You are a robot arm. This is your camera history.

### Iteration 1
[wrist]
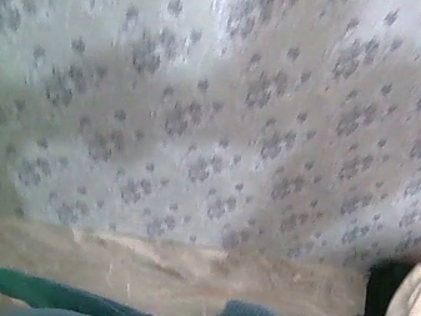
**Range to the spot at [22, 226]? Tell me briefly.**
About 0.591 m from the camera.

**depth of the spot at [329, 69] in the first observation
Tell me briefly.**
Roughly 0.469 m from the viewpoint.


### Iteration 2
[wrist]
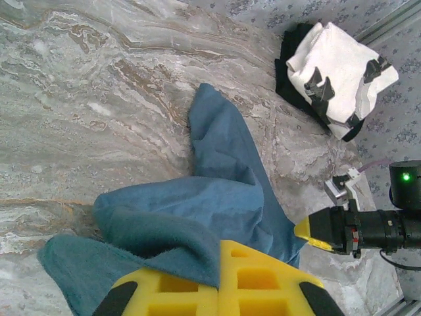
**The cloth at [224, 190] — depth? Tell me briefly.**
Approximately 0.382 m.

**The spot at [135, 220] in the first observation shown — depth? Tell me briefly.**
That's 0.629 m.


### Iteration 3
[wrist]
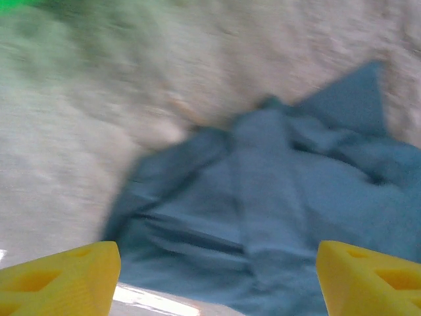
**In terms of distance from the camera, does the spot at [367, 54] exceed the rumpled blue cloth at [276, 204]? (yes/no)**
Yes

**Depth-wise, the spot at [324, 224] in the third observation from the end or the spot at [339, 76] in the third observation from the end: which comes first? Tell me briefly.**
The spot at [339, 76] in the third observation from the end, it seems.

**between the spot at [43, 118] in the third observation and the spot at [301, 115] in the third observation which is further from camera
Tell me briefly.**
Farther: the spot at [301, 115] in the third observation


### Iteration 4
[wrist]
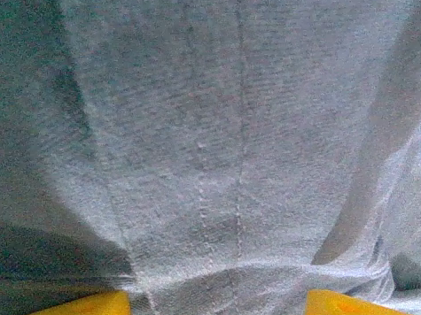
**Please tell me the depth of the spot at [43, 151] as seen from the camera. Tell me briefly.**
Depth: 0.067 m.

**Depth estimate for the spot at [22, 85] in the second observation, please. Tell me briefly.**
It's about 0.323 m away.

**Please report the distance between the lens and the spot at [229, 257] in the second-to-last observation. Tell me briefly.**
Looks like 0.243 m.

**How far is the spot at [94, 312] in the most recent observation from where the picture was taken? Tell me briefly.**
0.074 m or so.

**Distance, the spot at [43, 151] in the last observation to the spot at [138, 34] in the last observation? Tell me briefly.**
I get 0.029 m.

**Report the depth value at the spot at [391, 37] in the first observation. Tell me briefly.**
Approximately 0.447 m.

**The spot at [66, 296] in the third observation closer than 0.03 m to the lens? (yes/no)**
No

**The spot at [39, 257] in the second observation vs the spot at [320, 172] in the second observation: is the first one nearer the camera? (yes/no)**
Yes

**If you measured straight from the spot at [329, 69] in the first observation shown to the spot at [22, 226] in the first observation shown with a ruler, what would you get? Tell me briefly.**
Around 0.396 m, point to point.

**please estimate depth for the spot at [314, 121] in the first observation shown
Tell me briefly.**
About 0.523 m from the camera.

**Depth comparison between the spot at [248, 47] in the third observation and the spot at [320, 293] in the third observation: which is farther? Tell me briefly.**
The spot at [320, 293] in the third observation is farther.

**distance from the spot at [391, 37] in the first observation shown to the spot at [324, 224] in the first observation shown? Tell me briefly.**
That's roughly 0.321 m.

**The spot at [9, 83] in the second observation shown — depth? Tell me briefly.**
The depth is 0.316 m.

